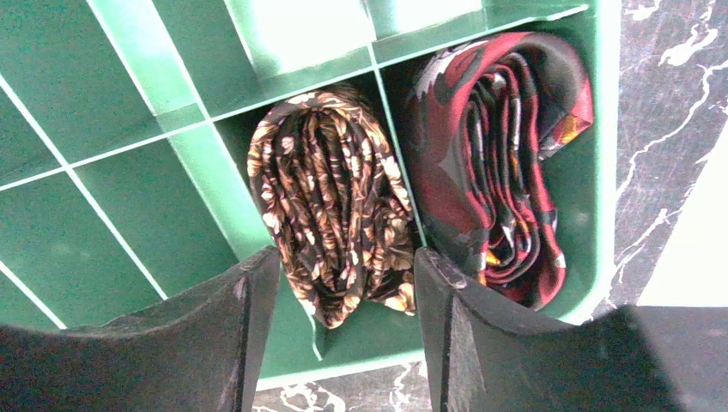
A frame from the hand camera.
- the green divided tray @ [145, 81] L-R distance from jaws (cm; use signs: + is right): -10.0
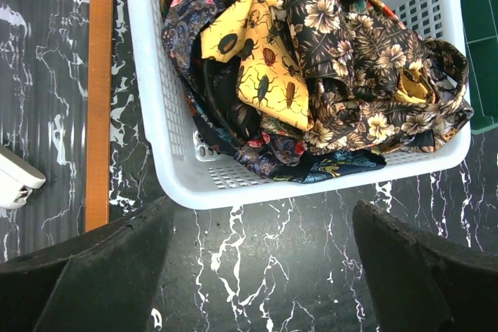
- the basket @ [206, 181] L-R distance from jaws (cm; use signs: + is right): -5.5
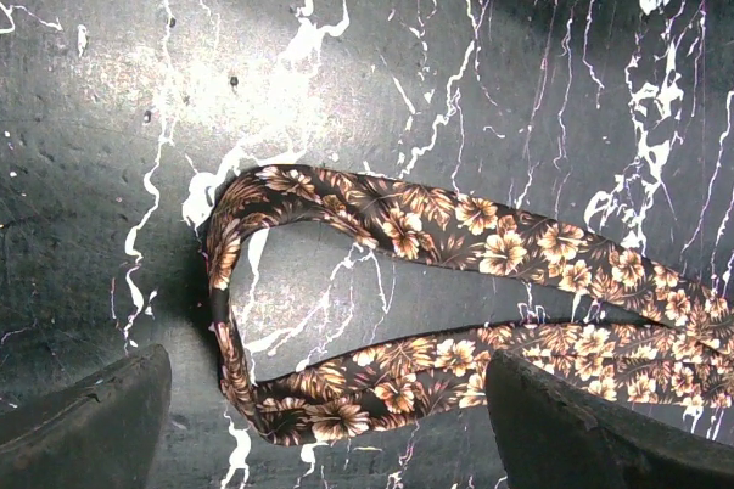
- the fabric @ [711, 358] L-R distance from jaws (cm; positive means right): 26.6
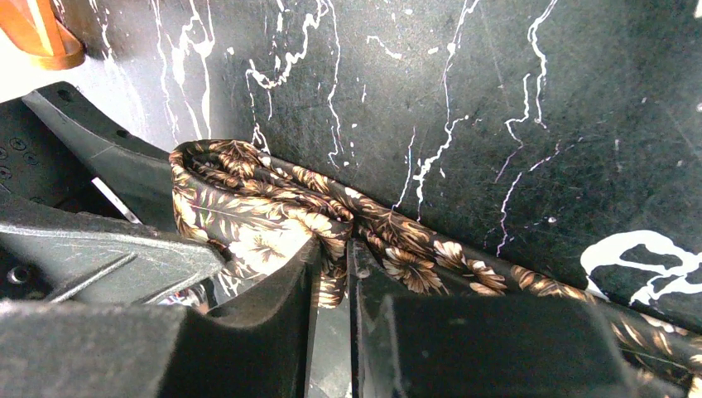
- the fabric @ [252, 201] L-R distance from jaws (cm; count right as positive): -3.2
